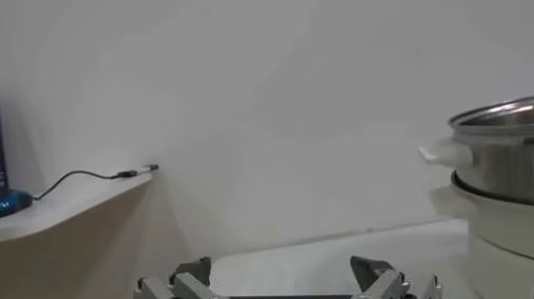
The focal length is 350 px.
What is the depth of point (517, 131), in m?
0.31
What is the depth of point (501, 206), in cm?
33.9
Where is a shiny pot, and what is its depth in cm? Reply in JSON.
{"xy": [521, 151], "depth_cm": 30.9}
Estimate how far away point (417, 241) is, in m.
0.63
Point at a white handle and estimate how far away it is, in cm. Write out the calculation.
Pixel: (446, 152)
Endpoints: (420, 147), (473, 156)
Size in the image = √((473 - 420)² + (156 - 147)²) = 54 px
Actual size ≈ 6.3 cm
Depth = focal length · actual size / size in the image = 350 · 6.3 / 54 = 40.8 cm
